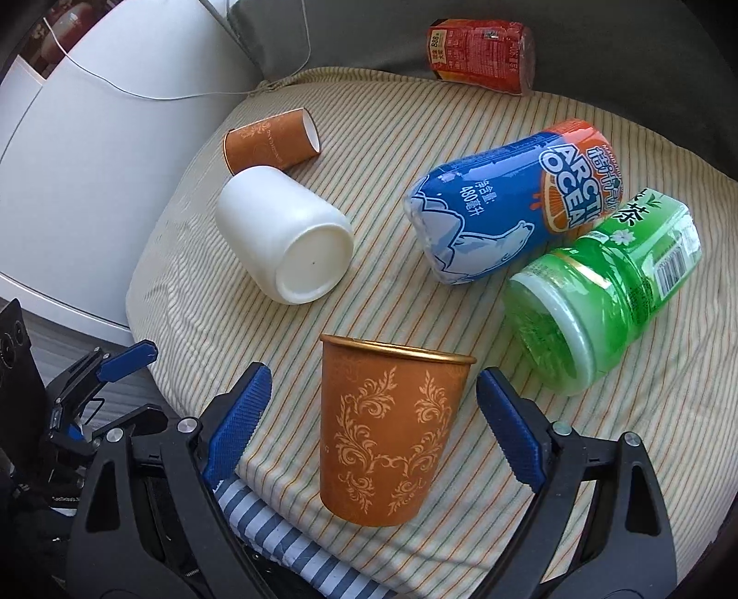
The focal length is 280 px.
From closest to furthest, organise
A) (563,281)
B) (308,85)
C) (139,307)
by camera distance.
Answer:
(563,281) → (139,307) → (308,85)

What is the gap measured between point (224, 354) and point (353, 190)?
0.589 feet

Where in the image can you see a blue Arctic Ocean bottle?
[516, 197]

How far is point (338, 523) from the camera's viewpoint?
0.444 feet

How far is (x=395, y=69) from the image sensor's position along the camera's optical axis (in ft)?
0.955

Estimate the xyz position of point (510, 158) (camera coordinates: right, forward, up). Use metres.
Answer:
(0.069, 0.117, 0.065)

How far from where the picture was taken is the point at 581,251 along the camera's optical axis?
96 mm

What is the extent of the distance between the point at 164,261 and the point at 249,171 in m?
0.246

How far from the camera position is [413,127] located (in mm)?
231

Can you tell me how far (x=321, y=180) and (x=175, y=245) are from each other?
238mm

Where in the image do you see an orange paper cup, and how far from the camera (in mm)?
(389,433), 95 mm

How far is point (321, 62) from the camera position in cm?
33.4

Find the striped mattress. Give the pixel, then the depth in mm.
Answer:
[393,296], 182 mm

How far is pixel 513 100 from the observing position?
20.1cm

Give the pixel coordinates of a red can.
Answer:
(479, 50)

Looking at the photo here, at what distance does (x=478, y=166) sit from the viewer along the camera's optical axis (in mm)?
120

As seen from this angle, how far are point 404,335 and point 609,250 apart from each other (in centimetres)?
12.3

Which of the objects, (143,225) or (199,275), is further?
(143,225)

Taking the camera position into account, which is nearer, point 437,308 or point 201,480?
point 201,480

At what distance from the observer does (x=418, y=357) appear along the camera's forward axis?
95 mm

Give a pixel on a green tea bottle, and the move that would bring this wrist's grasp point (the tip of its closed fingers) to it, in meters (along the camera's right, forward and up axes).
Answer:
(604, 285), offset (0.089, -0.047, 0.039)

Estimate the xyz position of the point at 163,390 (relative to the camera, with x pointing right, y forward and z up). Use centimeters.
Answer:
(-23.8, 24.8, -11.4)

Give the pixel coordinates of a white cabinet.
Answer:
[92,138]
